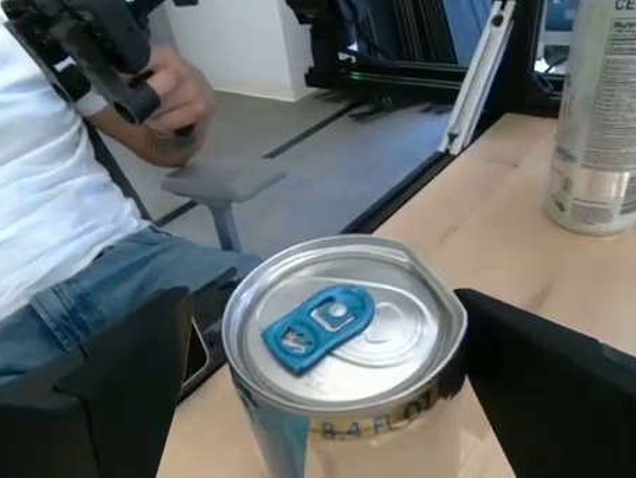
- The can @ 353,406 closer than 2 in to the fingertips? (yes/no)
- Yes
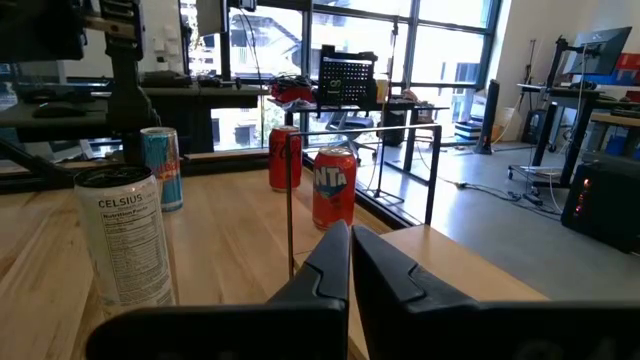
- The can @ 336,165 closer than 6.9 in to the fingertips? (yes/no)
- No
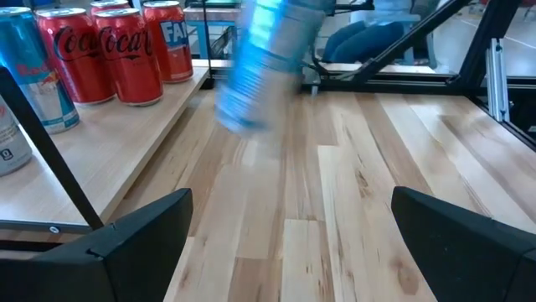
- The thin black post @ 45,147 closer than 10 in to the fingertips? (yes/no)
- Yes
